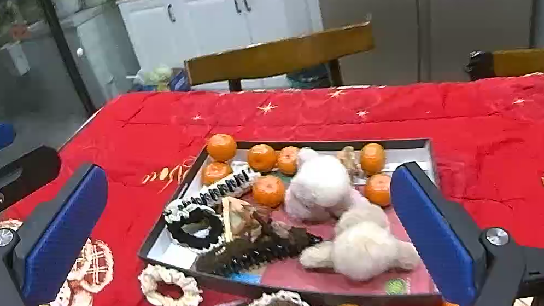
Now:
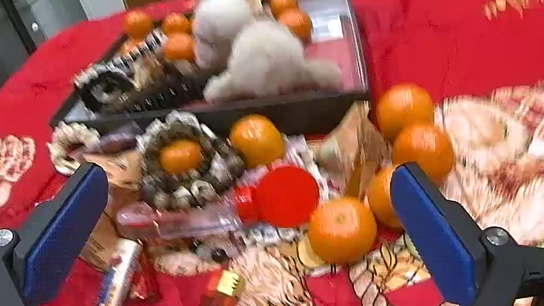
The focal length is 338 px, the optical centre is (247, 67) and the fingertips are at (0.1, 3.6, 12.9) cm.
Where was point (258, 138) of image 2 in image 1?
out of view
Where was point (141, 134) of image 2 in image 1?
[249, 305]
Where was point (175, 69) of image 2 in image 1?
[273, 230]
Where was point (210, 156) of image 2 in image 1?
out of view
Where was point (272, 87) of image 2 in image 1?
[367, 277]
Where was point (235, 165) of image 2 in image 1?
out of view
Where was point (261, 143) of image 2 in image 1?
out of view
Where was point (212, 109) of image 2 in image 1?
[311, 286]
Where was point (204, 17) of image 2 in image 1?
[305, 185]
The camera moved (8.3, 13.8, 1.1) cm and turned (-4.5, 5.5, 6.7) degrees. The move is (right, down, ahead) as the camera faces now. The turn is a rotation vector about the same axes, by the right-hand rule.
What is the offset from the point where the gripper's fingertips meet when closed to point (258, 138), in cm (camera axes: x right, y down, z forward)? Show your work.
Match in image 1: out of view, so can't triangulate
Depth ≈ 21.4 cm
Right of the camera = (x - centre x) × depth / focal length = (258 - 247) × 21.4 / 338 = 0.7 cm
Down from the camera = (y - centre y) × depth / focal length = (138 - 67) × 21.4 / 338 = 4.5 cm
From the fingertips = (right, down, depth) - fingertips = (0.7, 4.5, 21.4) - (0.1, 3.6, 12.9) = (0.6, 0.9, 8.5) cm
Between the fingers? no
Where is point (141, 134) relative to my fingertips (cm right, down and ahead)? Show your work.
Match in image 1: (249, 305)
Lens distortion: too large to triangulate
Depth ≈ 25.1 cm
Right of the camera ≈ -8.3 cm
Down from the camera ≈ 5.3 cm
From the fingertips = (right, down, depth) - fingertips = (-8.3, 5.3, 25.1) - (0.1, 3.6, 12.9) = (-8.4, 1.7, 12.2) cm
Between the fingers? no
